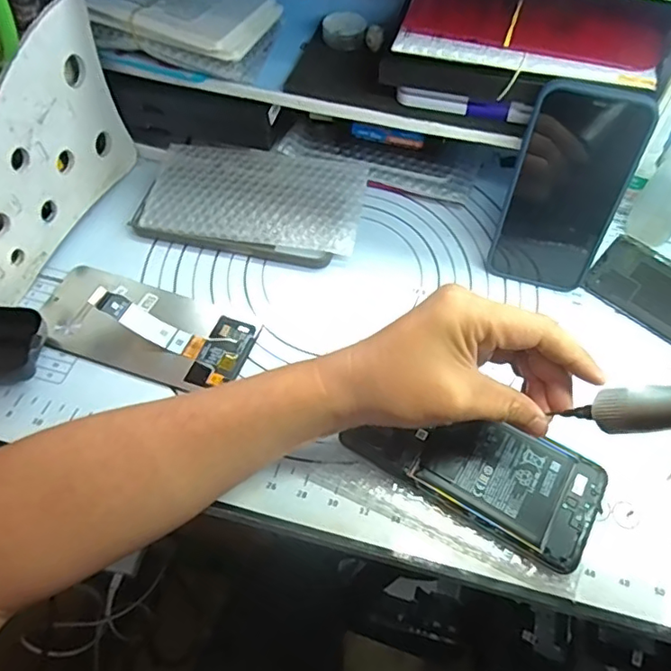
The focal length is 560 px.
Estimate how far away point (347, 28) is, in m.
0.442
